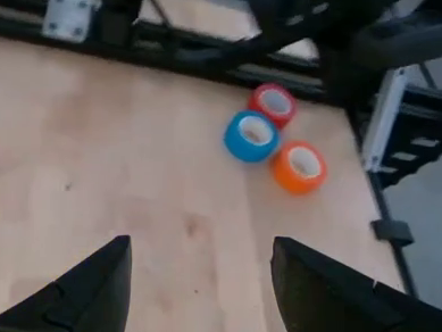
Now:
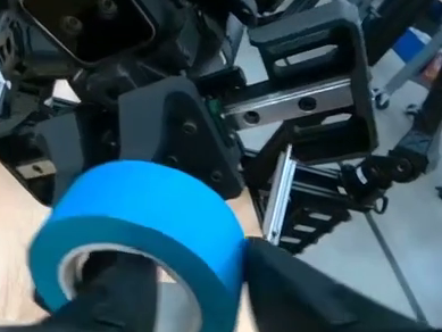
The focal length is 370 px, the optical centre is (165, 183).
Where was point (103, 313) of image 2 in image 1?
on the gripper
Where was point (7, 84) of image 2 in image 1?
[96, 6]
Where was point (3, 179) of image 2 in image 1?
[99, 102]
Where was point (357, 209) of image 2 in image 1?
out of view
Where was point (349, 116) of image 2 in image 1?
moved
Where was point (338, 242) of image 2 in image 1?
[425, 178]
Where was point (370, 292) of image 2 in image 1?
out of view
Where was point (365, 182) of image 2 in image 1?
out of view
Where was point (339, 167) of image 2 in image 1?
out of view
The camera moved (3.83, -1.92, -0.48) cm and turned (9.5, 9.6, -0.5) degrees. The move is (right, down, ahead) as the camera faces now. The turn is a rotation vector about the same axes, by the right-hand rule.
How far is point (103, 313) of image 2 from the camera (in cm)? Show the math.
In image 1: it moves with the camera, so can't triangulate
Depth by eye ≈ 6.2 cm
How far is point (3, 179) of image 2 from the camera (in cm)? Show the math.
In image 1: (99, 102)
Lens distortion: small
Without the rotation = (99, 102) rotated by (-9.5, -9.6, 0.5) degrees = (35, 162)
Parallax in x = 35 − 3 = 32 px
Pixels from centre = 35 − 165 = -130 px
Depth = (focal length × move right − pixels from centre × move ahead) / parallax = (370 × 3.83 − (-130) × (-0.48)) / 32 = (1417.1 − 62.4) / 32 = 1354.7 / 32 = 42.3 cm
